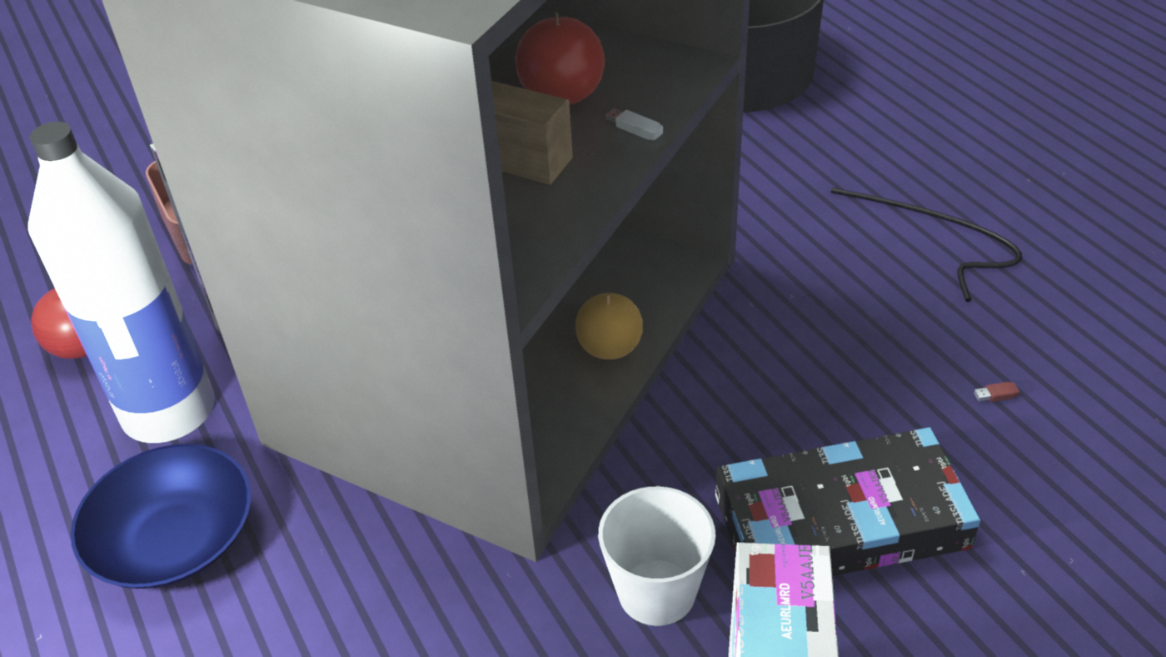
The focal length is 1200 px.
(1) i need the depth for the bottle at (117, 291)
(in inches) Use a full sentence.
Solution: Measured from the camera, the bottle at (117, 291) is 38 in away.
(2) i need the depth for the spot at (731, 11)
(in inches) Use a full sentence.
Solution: Measured from the camera, the spot at (731, 11) is 41 in away.
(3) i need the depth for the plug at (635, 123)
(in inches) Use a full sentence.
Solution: Measured from the camera, the plug at (635, 123) is 39 in away.
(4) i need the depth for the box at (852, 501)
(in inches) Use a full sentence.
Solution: Measured from the camera, the box at (852, 501) is 38 in away.
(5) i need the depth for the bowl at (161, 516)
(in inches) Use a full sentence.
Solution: Measured from the camera, the bowl at (161, 516) is 41 in away.
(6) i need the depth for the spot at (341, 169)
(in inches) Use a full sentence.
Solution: Measured from the camera, the spot at (341, 169) is 30 in away.
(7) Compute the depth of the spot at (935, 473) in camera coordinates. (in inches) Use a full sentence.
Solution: As far as I can tell, the spot at (935, 473) is 39 in from the camera.
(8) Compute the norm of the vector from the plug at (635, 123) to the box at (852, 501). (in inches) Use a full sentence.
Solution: A straight line from the plug at (635, 123) to the box at (852, 501) would be 14 in long.
